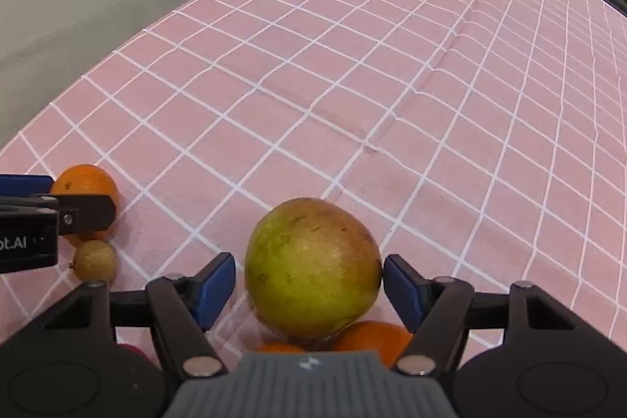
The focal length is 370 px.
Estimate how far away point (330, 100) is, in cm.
26.7
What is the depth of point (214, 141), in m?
0.240
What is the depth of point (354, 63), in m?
0.293
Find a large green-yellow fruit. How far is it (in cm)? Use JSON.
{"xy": [314, 267], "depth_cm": 12.2}
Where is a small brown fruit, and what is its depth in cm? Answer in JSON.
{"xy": [96, 260], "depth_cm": 16.7}
